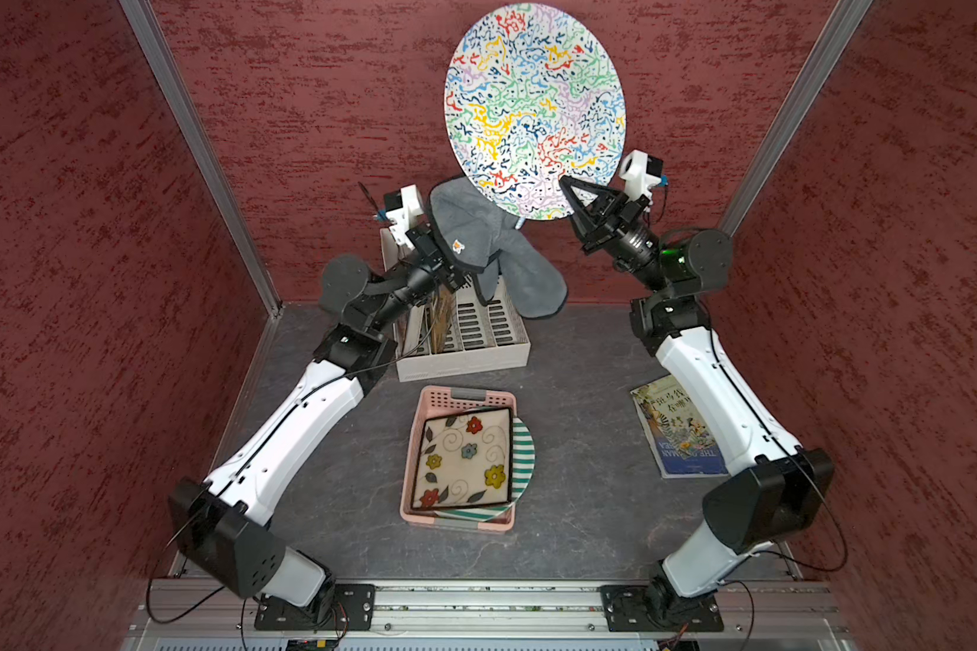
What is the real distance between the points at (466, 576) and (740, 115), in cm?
105.5
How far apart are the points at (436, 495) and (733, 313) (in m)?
0.829
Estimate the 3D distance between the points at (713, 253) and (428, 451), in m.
0.655
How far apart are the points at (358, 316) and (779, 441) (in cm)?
47.8
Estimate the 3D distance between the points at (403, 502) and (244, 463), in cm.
41.4
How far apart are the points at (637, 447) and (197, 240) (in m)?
1.069
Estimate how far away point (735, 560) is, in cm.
53.7
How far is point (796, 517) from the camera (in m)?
0.475
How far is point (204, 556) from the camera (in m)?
0.445
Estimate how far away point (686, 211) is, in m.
1.043
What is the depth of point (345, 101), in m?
0.840
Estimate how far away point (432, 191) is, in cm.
51.8
